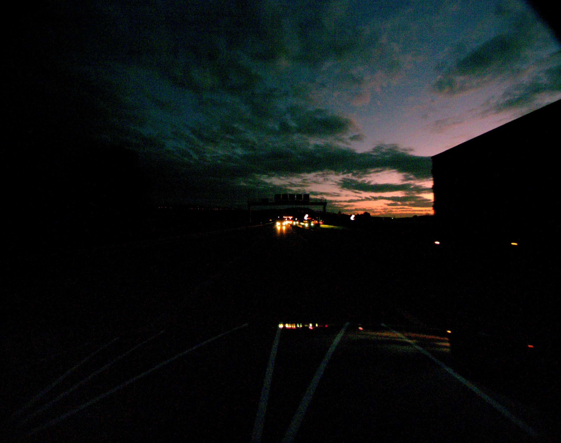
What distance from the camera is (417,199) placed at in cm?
851

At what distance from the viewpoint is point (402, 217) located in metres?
9.59

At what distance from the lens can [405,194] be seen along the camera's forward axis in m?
9.32

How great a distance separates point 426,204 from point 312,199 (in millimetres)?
44550

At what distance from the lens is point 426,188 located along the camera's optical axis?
26.1ft

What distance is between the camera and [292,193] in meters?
53.4

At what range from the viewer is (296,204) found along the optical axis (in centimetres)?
5292

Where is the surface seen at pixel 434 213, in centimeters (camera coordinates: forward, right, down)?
(760, 591, -38)

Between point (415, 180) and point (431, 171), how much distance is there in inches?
37.6

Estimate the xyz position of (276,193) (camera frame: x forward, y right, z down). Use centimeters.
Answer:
(5111, -128, -794)

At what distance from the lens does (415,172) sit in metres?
8.63

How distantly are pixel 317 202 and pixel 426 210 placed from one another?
44.6 metres

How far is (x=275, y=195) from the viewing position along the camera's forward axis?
53.0m

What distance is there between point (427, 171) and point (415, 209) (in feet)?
5.37

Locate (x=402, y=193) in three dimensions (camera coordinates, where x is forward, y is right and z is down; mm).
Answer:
(9516, 5832, -1469)

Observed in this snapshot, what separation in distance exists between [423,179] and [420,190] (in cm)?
43

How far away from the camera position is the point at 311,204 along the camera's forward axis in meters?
52.9

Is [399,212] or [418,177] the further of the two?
[399,212]

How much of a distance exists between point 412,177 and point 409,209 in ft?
4.63
